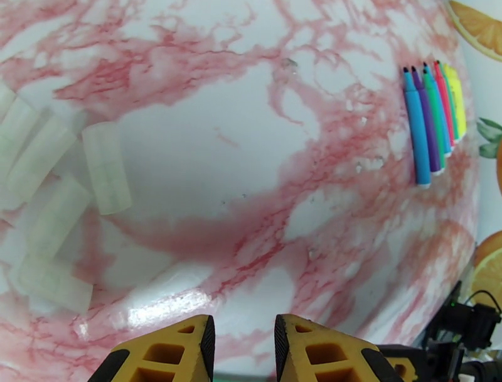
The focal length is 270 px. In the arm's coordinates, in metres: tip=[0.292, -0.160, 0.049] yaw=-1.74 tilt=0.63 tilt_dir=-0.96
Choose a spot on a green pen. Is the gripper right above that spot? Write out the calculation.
Green pen: at (435, 102)
Where the gripper would land: (209, 285)
Error right in the image ≈ 0.260 m
Error up in the image ≈ 0.147 m
Image right, in the arm's axes = (cos(yaw), sin(yaw)) = (cos(-1.74), sin(-1.74)) = (-0.168, -0.986)
Image up, in the arm's axes = (-sin(yaw), cos(yaw)) = (0.986, -0.168)
Move = error right × image right + error up × image up = 0.260 × (-0.168, -0.986) + 0.147 × (0.986, -0.168) = (0.101, -0.281) m
New position = tip + move = (0.292, -0.160) + (0.101, -0.281) = (0.393, -0.441) m
Distance to move = √(0.101² + (-0.281)²) = 0.299 m
Lined up (within 0.02 m)? 0.299 ≥ 0.02, so no
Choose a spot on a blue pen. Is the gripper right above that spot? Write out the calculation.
Blue pen: at (415, 114)
Where the gripper would land: (209, 285)
Error right in the image ≈ 0.201 m
Error up in the image ≈ 0.120 m
Image right, in the arm's axes = (cos(yaw), sin(yaw)) = (cos(-1.74), sin(-1.74)) = (-0.168, -0.986)
Image up, in the arm's axes = (-sin(yaw), cos(yaw)) = (0.986, -0.168)
Move = error right × image right + error up × image up = 0.201 × (-0.168, -0.986) + 0.120 × (0.986, -0.168) = (0.085, -0.218) m
New position = tip + move = (0.292, -0.160) + (0.085, -0.218) = (0.377, -0.378) m
Distance to move = √(0.085² + (-0.218)²) = 0.234 m
Lined up (within 0.02 m)? 0.234 ≥ 0.02, so no
